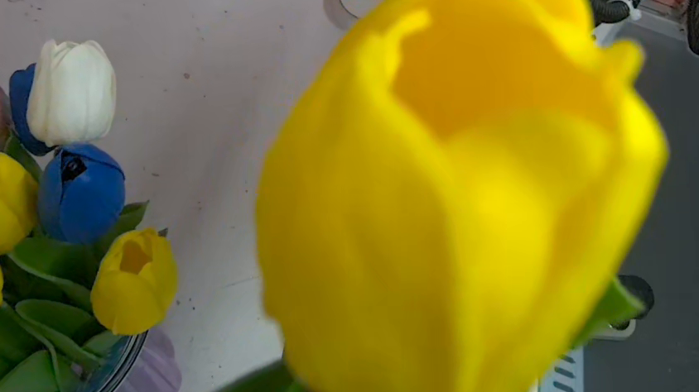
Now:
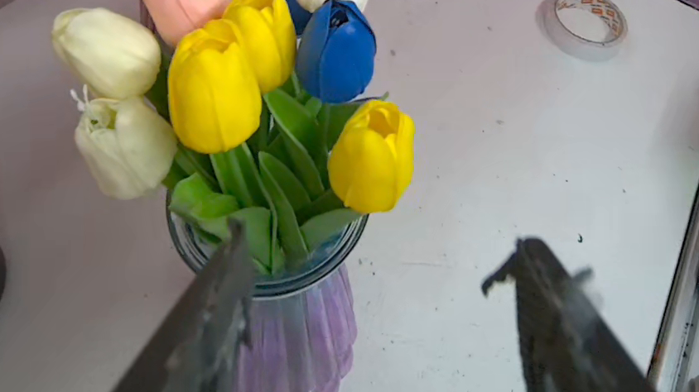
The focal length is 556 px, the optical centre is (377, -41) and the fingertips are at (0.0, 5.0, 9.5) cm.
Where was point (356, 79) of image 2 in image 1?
[106, 214]
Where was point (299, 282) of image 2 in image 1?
out of view
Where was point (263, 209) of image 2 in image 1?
[36, 353]
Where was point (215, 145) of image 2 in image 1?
out of view
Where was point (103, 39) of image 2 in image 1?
out of view
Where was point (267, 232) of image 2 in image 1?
[46, 368]
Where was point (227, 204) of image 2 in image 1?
out of view
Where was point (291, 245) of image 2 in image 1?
[78, 359]
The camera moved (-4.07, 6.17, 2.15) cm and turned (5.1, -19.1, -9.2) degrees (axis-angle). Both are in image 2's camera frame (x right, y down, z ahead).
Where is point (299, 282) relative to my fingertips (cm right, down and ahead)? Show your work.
Same point in image 1: out of view, so can't triangulate
Depth by eye ≈ 24.6 cm
Right of the camera ≈ -3.5 cm
Down from the camera ≈ 13.4 cm
From the fingertips = (right, down, depth) - fingertips = (-3.5, 13.4, 24.6) - (0.0, 5.0, 9.5) = (-3.5, 8.4, 15.1) cm
Between the fingers? no
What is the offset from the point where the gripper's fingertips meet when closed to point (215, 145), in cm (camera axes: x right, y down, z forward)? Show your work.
Same point in image 1: out of view, so can't triangulate
Depth by eye ≈ 20.3 cm
Right of the camera ≈ -5.9 cm
Down from the camera ≈ 6.4 cm
From the fingertips = (right, down, depth) - fingertips = (-5.9, 6.4, 20.3) - (0.0, 5.0, 9.5) = (-5.9, 1.4, 10.8) cm
Between the fingers? no
